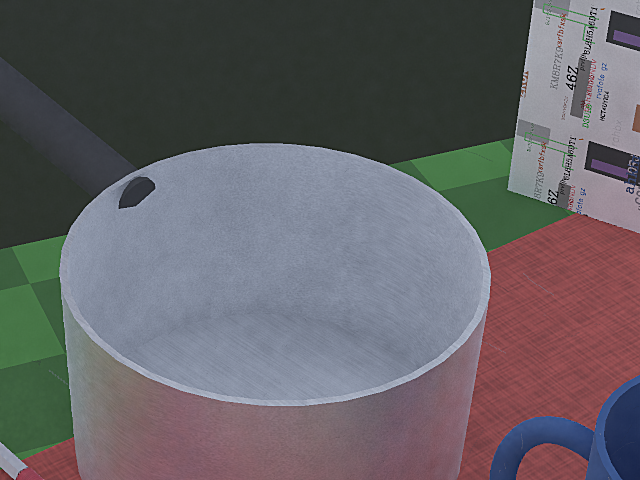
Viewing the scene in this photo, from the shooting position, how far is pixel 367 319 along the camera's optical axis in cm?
77.3

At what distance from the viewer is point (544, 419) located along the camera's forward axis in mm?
606

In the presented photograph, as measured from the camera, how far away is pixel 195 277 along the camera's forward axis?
30.09 inches

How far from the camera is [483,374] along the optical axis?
766 mm

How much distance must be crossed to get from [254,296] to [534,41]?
0.19 meters

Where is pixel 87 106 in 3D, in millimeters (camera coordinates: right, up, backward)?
(-165, 95, -1200)

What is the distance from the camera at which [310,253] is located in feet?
2.51

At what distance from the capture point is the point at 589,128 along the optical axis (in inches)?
33.08

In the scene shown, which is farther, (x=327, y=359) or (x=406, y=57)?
(x=406, y=57)

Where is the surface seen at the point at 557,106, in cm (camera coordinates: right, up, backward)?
(11.8, 6.6, -84.2)

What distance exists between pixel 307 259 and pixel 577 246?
0.515 feet

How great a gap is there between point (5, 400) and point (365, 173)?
18.5 cm

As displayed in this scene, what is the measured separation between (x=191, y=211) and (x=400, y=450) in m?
0.17

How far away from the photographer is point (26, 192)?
4.003 ft

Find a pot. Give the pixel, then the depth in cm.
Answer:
(260,310), 78.5 cm

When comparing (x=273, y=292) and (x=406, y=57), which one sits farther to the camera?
(x=406, y=57)

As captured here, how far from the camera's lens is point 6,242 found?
1.24m

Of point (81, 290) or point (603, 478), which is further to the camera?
point (81, 290)
